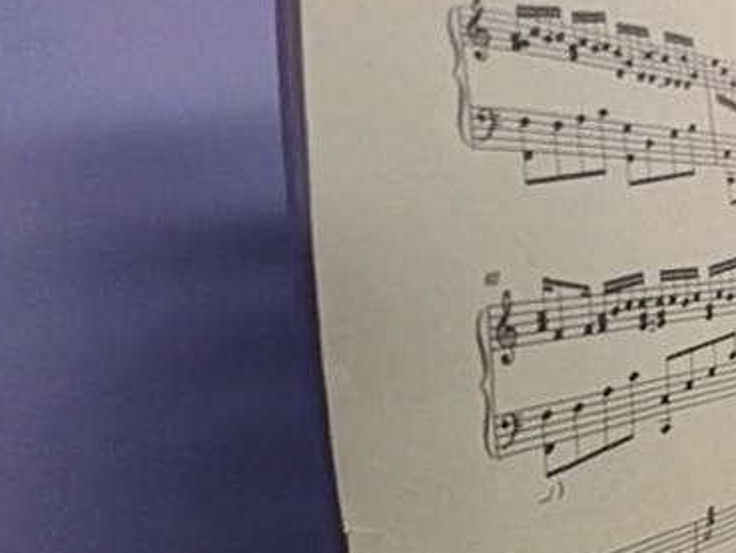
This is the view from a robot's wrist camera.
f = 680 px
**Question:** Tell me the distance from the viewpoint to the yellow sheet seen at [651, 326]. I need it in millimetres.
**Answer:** 120 mm

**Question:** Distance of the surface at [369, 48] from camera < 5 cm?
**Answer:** no

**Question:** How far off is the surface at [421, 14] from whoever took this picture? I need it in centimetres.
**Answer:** 11.0 cm

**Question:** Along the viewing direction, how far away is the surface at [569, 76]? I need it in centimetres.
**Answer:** 11.8 cm

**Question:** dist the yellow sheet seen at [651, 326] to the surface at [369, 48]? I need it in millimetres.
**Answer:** 72 mm

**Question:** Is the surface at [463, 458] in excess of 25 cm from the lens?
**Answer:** no

